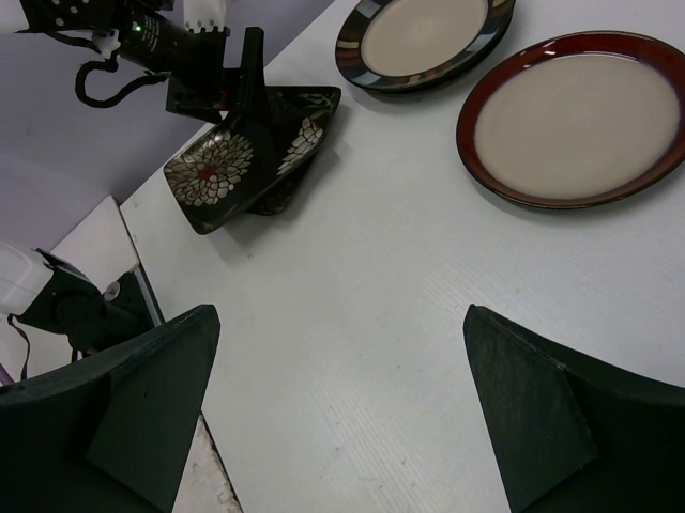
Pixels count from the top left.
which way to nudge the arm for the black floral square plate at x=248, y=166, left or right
Left.
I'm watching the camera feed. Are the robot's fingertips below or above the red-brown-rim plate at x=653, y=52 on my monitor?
Below.
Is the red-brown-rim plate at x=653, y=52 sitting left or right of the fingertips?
Right.
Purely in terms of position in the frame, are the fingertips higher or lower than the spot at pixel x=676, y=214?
Lower.
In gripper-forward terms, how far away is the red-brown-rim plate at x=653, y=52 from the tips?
About 30.5 centimetres.
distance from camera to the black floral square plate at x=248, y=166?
About 53.5 centimetres.
